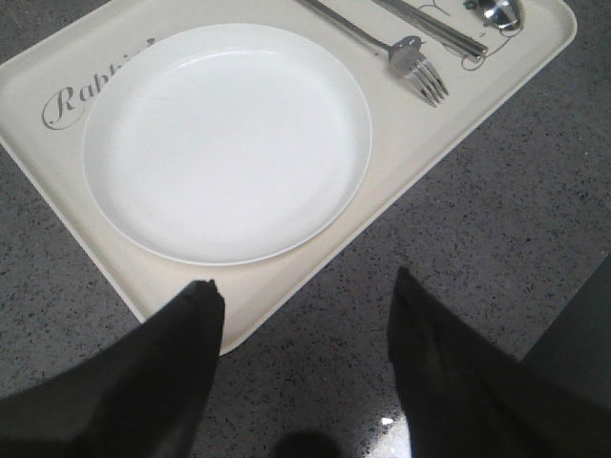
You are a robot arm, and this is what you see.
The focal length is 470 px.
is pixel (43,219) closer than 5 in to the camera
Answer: No.
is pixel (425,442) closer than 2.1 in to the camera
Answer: No.
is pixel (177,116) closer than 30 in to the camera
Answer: Yes.
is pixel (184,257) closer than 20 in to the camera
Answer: Yes.
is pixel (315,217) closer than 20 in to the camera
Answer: Yes.
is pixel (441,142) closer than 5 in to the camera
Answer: No.
